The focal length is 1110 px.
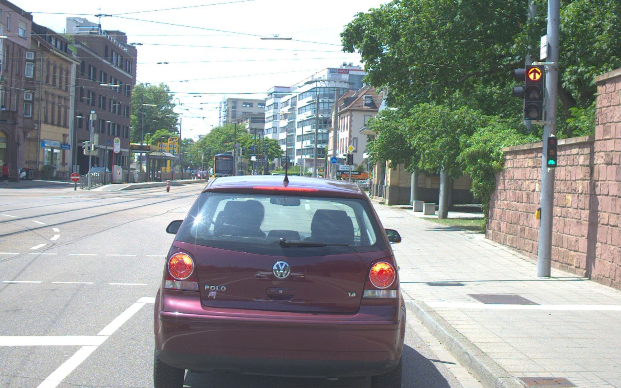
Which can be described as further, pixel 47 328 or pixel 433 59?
pixel 433 59

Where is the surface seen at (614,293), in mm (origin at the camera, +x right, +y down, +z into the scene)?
(3960, 1330, 14347)

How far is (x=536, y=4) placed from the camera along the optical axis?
91.5 ft

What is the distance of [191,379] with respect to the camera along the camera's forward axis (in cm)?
761

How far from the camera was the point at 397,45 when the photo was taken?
27.7 metres

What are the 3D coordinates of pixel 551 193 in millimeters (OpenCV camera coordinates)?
(4318, 53, 19689)

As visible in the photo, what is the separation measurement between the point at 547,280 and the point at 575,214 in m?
2.14

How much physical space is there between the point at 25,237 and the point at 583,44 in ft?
41.6

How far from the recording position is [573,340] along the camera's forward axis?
32.1ft

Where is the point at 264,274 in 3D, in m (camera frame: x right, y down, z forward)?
(-0.27, 0.51, 6.74)

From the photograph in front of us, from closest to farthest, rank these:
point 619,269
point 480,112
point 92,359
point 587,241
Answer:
1. point 92,359
2. point 619,269
3. point 587,241
4. point 480,112

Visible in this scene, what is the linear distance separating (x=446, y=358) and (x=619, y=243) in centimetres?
657

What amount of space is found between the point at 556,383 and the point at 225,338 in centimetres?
243

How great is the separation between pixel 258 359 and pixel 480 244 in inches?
672

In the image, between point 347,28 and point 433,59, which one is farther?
point 347,28

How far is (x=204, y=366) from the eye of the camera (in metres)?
6.70

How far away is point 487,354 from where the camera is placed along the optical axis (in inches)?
353

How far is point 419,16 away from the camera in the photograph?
28.0 meters

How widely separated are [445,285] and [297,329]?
9.26 m

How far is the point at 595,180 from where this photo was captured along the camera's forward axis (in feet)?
54.9

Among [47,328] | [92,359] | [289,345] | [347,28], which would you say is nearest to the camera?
[289,345]

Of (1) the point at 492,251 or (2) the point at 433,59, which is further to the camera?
(2) the point at 433,59

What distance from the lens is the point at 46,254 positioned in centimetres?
1858
